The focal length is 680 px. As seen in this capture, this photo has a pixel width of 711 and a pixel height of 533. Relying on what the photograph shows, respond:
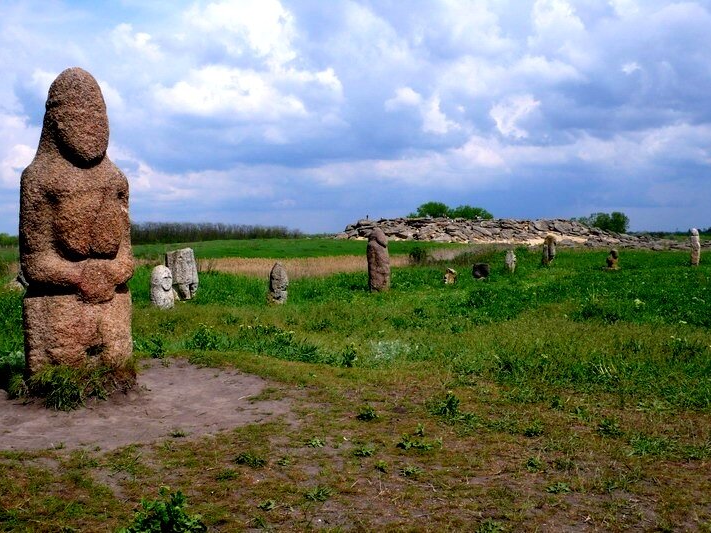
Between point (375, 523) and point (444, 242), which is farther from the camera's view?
point (444, 242)

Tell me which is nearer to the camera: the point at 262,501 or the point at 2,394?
the point at 262,501

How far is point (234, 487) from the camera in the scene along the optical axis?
6.51 m

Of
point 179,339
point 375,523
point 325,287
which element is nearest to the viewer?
point 375,523

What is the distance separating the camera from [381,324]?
1713 centimetres

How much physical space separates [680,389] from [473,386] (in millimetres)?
3059

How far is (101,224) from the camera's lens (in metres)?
9.12

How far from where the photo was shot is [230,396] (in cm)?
985

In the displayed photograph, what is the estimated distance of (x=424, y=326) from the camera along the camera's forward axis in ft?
54.3

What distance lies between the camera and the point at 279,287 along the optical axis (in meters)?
21.5

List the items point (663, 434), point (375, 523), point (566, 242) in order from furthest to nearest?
1. point (566, 242)
2. point (663, 434)
3. point (375, 523)

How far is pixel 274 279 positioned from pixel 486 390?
12.1 meters

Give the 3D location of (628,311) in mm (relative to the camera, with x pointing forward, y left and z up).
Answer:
(16804, -6694, -1104)

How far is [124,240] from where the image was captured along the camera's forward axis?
9.62 meters

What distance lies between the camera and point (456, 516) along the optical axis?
5.94 metres

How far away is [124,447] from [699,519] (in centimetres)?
581

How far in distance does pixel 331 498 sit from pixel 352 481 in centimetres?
45

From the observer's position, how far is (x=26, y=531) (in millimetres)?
5533

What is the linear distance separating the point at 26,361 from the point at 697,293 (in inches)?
714

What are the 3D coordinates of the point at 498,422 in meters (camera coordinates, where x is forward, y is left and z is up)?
(8.69, -1.82, -1.98)

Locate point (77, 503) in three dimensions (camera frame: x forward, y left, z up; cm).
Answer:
(607, 248, -211)

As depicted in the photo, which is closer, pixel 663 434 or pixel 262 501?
pixel 262 501

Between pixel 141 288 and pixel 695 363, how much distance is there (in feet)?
57.3
